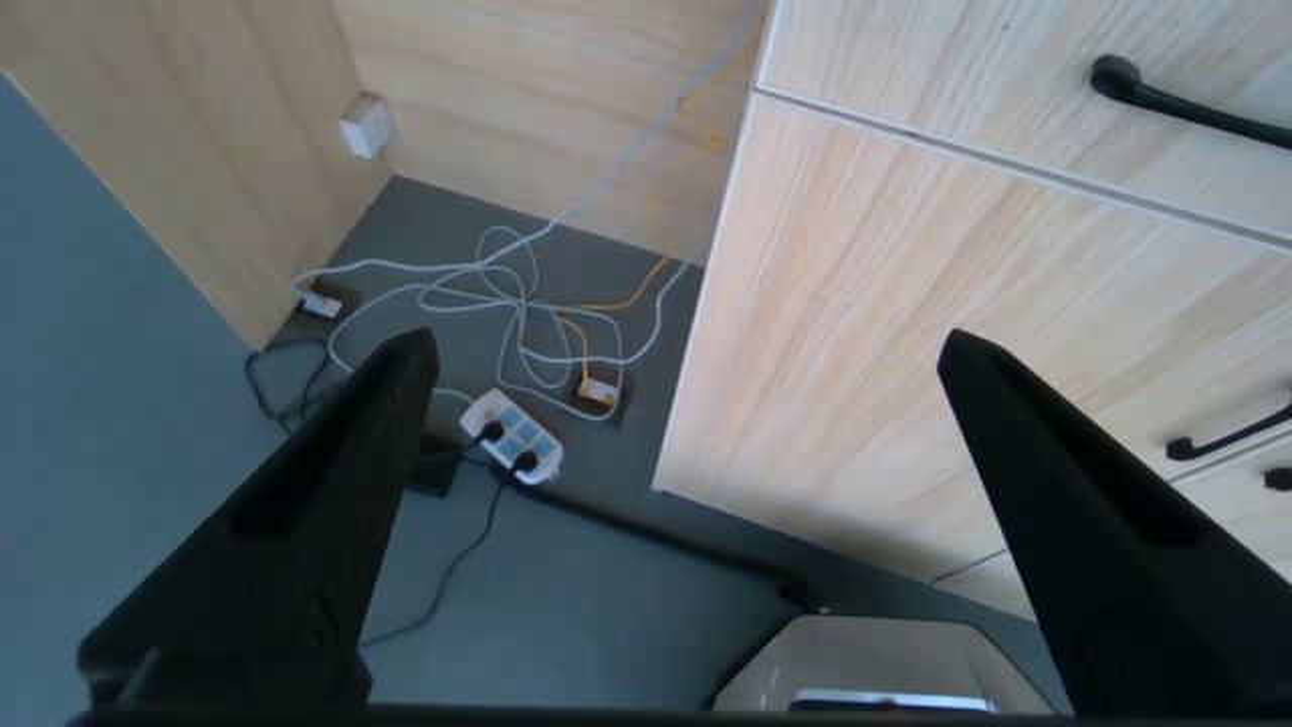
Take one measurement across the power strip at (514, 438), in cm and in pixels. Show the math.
Real size ≈ 7.8 cm
Opposite edges: (497, 459), (532, 419)
Size in the image = √((532 - 497)² + (459 - 419)²) = 53 px
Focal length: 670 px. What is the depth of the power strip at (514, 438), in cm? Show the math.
Distance from the camera = focal length × real size / size in the image = 670 × 7.8 / 53 = 98.6 cm
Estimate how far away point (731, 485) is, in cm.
88.4
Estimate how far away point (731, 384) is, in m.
0.675
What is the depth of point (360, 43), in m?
1.018
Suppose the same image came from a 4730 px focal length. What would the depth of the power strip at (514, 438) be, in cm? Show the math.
Distance from the camera = focal length × real size / size in the image = 4730 × 7.8 / 53 = 696.1 cm
